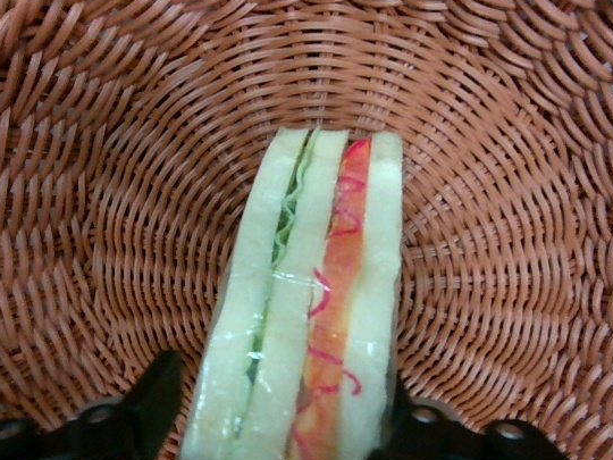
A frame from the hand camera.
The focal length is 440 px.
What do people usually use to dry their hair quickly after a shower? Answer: A hair dryer
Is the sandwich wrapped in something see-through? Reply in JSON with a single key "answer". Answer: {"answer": "yes"}
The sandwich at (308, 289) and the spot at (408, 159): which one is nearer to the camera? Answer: The sandwich at (308, 289).
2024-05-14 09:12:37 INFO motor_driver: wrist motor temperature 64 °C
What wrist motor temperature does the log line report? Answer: The log reports a wrist motor temperature of 64 °C.
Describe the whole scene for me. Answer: A sandwich in clear plastic wrap is seen against the inside of a brown woven basket. It has pale bread with a green leafy layer and an orange-red layer with thin bright pink strands. Dark gripper fingers reach in from the bottom of the view on either side of it.
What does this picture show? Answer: It shows a wrapped sandwich between two dark gripper fingers, with a brown woven basket behind it.
